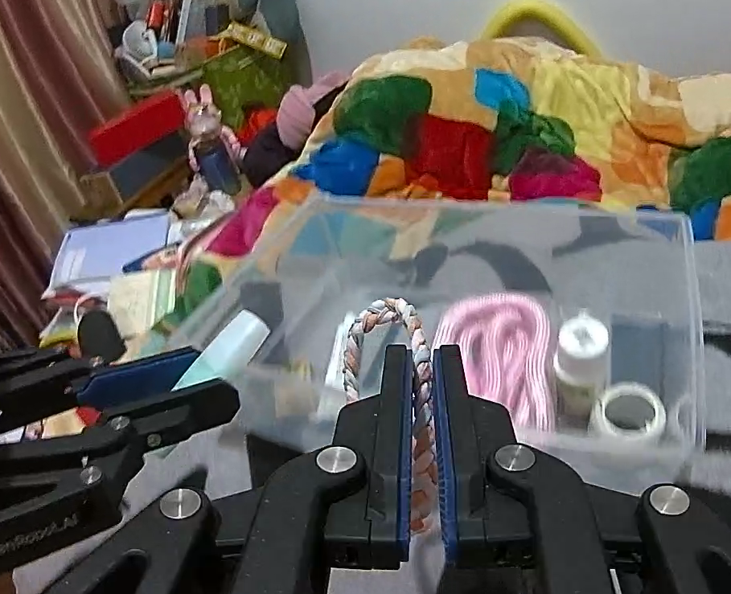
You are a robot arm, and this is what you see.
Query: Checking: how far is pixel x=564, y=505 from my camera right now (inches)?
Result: 2.7 inches
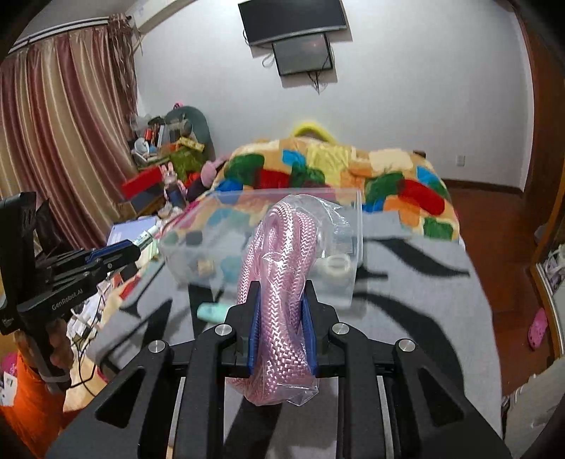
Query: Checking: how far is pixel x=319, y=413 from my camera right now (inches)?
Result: 5.3 inches
